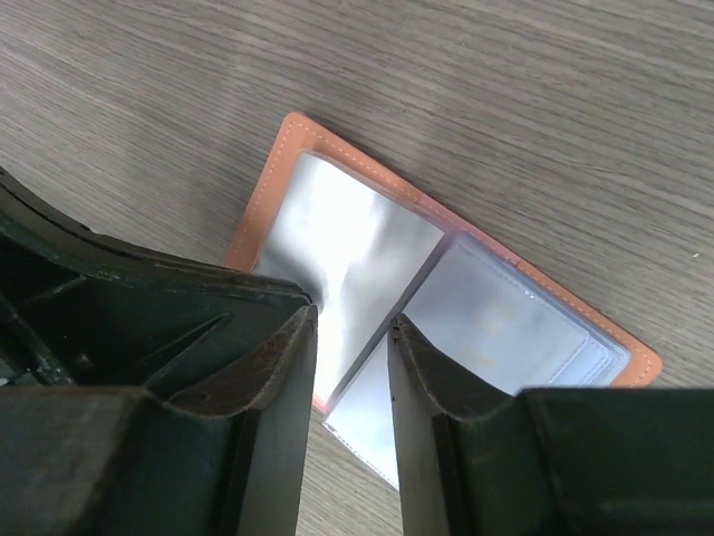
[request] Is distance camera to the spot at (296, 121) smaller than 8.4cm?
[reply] no
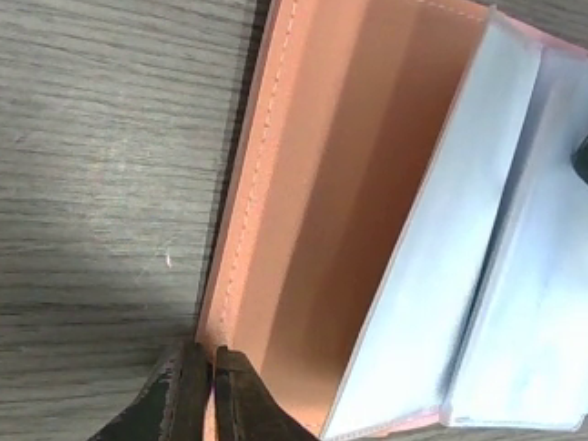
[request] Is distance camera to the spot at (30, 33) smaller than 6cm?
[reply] no
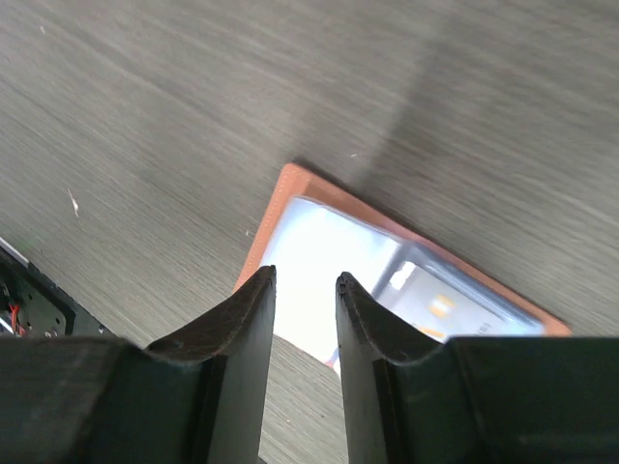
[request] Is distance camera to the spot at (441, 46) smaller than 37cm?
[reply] yes
